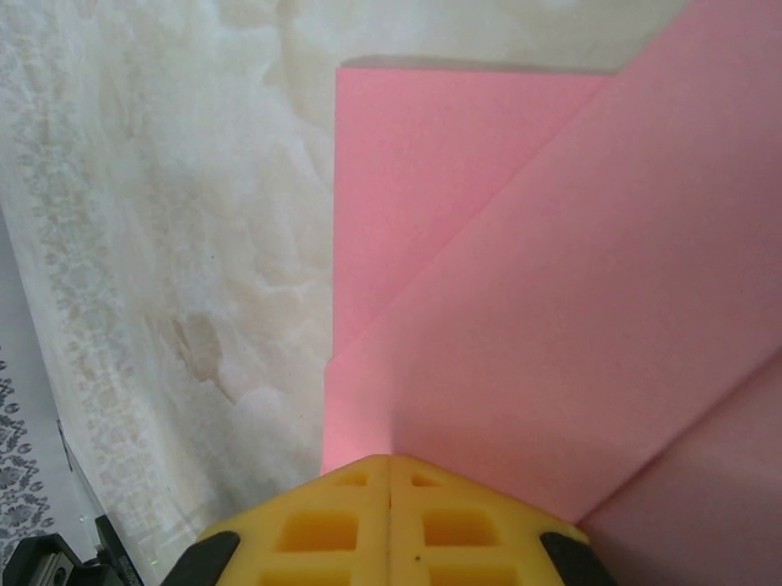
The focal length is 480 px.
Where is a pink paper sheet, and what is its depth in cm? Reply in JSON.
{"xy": [604, 299], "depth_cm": 5.7}
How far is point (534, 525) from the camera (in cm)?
6.5
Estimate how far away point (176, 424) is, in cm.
20.2
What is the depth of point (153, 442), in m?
0.24
